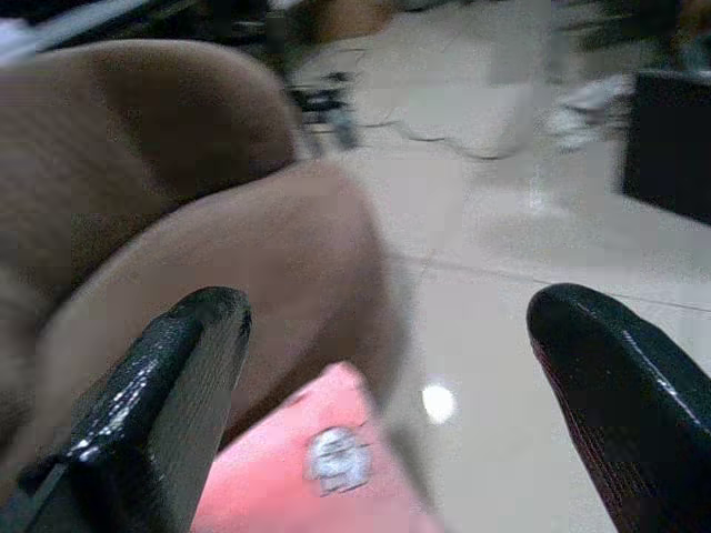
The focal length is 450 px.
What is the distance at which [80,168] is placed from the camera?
0.874 metres

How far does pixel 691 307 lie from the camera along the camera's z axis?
85.8 cm

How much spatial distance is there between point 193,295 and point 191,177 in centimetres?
90.3

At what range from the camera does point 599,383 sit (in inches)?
3.08

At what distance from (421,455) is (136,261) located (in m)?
0.630

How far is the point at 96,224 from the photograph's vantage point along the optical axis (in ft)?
2.958

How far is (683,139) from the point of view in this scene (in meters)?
0.909

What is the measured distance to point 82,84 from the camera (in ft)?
2.806

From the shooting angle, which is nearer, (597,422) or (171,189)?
(597,422)

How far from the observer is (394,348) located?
1.006 m

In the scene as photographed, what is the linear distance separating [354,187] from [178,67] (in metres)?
0.399

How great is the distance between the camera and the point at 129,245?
910 millimetres

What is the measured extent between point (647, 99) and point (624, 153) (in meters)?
0.146

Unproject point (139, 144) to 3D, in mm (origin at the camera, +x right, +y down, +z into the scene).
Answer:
(-433, -240, 893)

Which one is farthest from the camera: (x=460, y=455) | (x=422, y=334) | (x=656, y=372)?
(x=422, y=334)

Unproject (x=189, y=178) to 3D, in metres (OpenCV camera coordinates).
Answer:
(-0.346, -0.180, 0.924)

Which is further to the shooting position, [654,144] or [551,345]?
[654,144]
